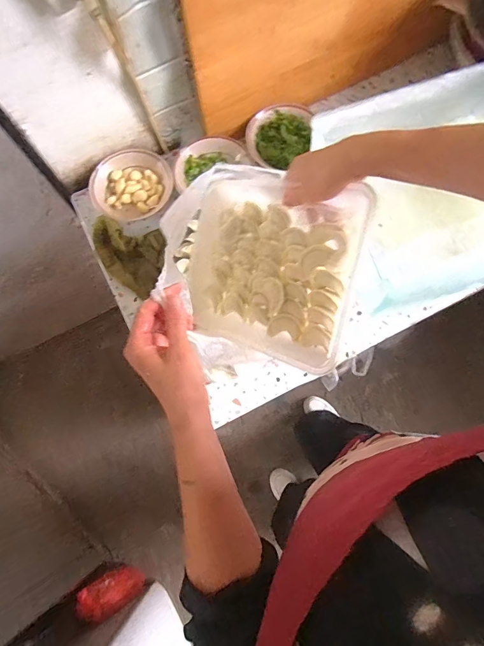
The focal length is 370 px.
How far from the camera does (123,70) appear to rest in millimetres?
633

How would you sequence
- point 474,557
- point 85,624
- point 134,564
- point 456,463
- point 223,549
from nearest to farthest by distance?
point 474,557
point 456,463
point 223,549
point 85,624
point 134,564

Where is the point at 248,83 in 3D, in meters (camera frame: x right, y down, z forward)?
(0.012, -0.474, 0.741)

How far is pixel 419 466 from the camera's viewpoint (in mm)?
295

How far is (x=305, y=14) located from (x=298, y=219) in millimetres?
443

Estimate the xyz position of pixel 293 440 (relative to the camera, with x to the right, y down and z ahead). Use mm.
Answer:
(196, 443, 1411)

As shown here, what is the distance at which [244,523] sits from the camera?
0.395 m

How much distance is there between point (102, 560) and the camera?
121.1cm

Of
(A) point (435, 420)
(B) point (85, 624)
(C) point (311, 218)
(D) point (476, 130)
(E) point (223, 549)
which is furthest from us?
(A) point (435, 420)

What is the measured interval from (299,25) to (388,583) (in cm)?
85.0

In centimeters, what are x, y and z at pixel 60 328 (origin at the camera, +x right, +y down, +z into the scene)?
(-78.0, 2.3, 161.0)

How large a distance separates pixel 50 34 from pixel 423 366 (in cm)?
149.2

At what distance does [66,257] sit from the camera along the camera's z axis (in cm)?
170.1

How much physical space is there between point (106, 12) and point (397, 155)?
1.508 feet

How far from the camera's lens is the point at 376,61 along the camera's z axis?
83.7 centimetres

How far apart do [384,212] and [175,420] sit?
58.3 centimetres

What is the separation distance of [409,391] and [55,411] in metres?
1.358

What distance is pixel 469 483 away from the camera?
0.252m

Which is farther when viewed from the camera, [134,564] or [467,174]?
[134,564]

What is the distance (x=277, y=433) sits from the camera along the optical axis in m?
1.420

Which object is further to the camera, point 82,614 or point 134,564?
point 134,564

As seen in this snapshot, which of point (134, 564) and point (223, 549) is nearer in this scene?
point (223, 549)

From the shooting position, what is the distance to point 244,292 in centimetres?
57.7
